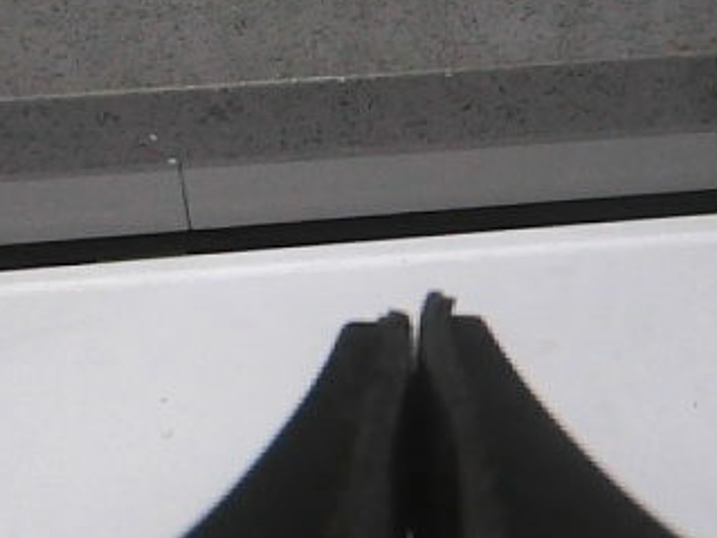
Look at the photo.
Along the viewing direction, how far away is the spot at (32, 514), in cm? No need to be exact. Depth: 43 centimetres.
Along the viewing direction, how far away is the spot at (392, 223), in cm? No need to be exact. Depth: 56 centimetres.
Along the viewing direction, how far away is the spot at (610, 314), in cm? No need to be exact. Depth: 50 centimetres.
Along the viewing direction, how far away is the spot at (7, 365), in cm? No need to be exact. Depth: 50 centimetres.
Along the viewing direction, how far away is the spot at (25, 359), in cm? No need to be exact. Depth: 50 centimetres.
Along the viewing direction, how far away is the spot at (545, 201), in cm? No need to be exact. Depth: 55 centimetres.
